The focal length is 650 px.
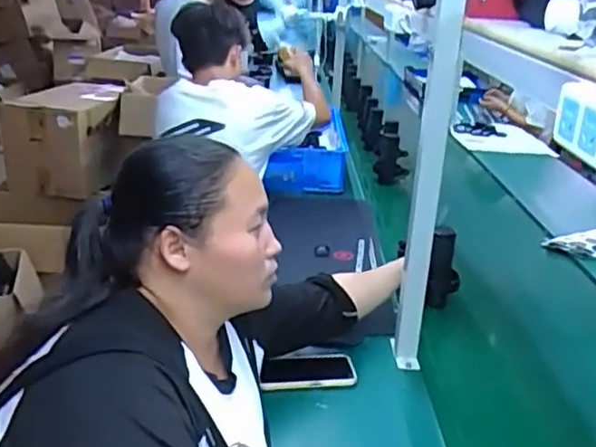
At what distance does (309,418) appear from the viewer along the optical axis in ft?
3.553

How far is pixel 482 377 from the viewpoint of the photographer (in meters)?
1.317

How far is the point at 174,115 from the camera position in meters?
1.887

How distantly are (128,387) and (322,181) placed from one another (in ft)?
4.898

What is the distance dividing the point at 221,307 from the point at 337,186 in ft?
4.300

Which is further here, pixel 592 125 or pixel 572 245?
pixel 572 245

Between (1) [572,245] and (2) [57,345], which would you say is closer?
(2) [57,345]

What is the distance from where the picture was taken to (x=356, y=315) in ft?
3.962

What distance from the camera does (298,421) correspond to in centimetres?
107.9

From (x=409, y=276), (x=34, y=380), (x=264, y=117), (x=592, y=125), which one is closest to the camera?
(x=592, y=125)

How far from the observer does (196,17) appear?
1.901 metres

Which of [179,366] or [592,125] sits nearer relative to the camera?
[592,125]

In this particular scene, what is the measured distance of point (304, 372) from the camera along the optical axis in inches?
44.24

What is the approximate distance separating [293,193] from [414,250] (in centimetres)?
94.6

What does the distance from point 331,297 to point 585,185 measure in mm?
1805

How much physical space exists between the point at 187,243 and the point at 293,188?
1.342 meters

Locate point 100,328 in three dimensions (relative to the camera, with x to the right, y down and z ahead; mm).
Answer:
(-218, 117, 725)

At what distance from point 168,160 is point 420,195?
21.95 inches

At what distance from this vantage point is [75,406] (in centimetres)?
67.0

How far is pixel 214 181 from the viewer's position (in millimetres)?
775

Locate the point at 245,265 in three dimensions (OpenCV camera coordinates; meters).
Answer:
(-0.065, 0.052, 0.801)

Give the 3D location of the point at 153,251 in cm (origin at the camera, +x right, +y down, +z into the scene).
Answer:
(-17.4, 3.3, 79.0)

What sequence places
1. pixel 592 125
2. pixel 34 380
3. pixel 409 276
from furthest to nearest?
1. pixel 409 276
2. pixel 34 380
3. pixel 592 125
